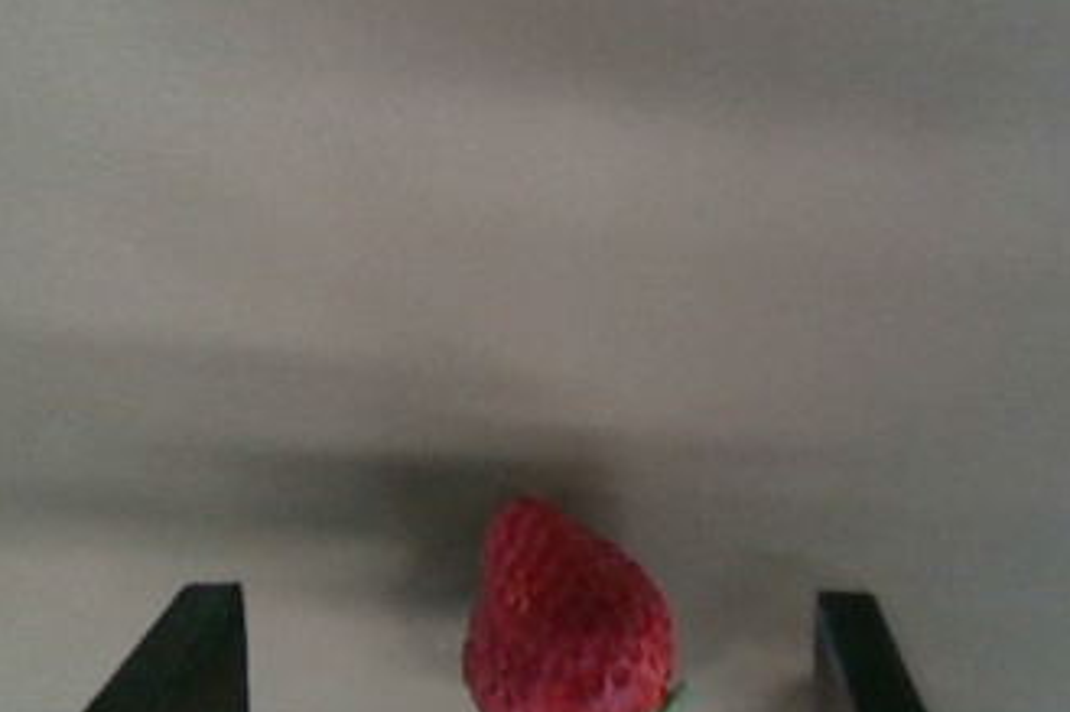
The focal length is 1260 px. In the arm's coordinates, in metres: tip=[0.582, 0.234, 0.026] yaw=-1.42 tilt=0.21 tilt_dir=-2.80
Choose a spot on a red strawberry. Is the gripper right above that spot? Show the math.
Red strawberry: pixel (567, 648)
Going straight down, the gripper lands at: (541, 557)
Error right in the image ≈ 0.004 m
Error up in the image ≈ -0.009 m
Image right, in the arm's axes = (cos(yaw), sin(yaw)) = (cos(-1.42), sin(-1.42)) = (0.150, -0.989)
Image up, in the arm's axes = (-sin(yaw), cos(yaw)) = (0.989, 0.150)
Move = error right × image right + error up × image up = 0.004 × (0.150, -0.989) + (-0.009) × (0.989, 0.150) = (-0.008, -0.005) m
Target = tip + move = (0.582, 0.234) + (-0.008, -0.005) = (0.574, 0.229) m
Distance to move = √((-0.008)² + (-0.005)²) = 0.009 m
Lined up (within 0.02 m)? 0.009 < 0.02, so yes
